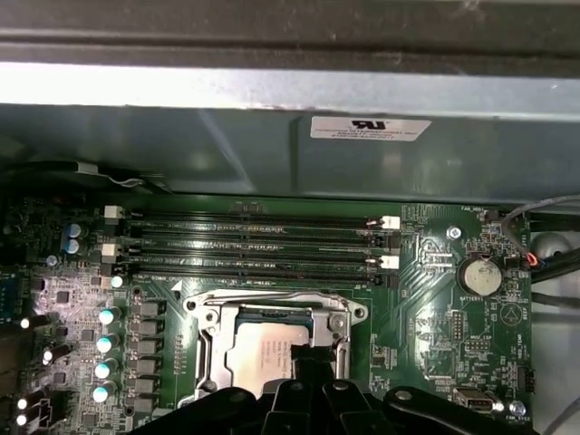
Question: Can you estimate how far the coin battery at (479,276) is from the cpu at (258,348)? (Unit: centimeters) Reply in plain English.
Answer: The distance from the cpu at (258,348) to the coin battery at (479,276) is 12.6 centimeters.

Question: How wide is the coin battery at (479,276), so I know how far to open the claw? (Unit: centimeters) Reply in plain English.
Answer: To grasp the coin battery at (479,276), the gripper must open about 2.3 centimeters.

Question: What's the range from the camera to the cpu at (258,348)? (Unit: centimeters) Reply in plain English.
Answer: The range from the camera to the cpu at (258,348) is 19.1 centimeters.

